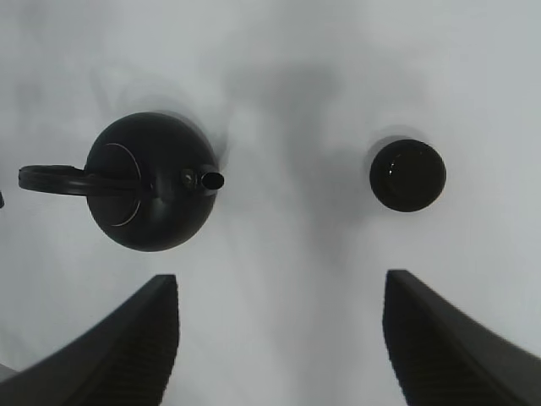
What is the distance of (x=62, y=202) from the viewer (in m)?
0.53

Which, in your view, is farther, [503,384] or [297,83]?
[297,83]

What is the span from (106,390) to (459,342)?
64mm

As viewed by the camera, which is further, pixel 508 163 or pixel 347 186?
pixel 347 186

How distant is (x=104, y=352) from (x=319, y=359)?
1.053 feet

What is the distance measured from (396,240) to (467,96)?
4.63 inches

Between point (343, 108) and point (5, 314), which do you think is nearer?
point (343, 108)

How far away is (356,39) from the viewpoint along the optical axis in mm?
340

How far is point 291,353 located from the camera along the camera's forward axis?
0.38 m

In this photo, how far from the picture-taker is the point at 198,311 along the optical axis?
43.4 centimetres

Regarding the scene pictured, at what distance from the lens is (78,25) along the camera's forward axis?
495mm

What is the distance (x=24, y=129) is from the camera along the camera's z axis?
561 mm

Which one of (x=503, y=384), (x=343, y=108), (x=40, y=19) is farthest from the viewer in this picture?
(x=40, y=19)

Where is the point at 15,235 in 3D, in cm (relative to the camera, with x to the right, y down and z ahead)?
(-35.2, 6.5, 58.9)

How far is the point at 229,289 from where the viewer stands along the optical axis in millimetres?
414

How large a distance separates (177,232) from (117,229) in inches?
2.10

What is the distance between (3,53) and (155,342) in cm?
61.8

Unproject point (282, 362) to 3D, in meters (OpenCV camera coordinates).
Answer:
(0.011, 0.158, 0.387)

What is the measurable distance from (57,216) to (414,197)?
440 mm

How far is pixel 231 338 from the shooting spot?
0.41 metres

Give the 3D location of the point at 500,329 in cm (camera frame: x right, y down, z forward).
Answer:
(16.0, 9.8, 29.8)

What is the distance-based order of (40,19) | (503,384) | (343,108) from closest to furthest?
(503,384) < (343,108) < (40,19)

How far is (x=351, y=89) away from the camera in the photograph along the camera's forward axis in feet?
1.13
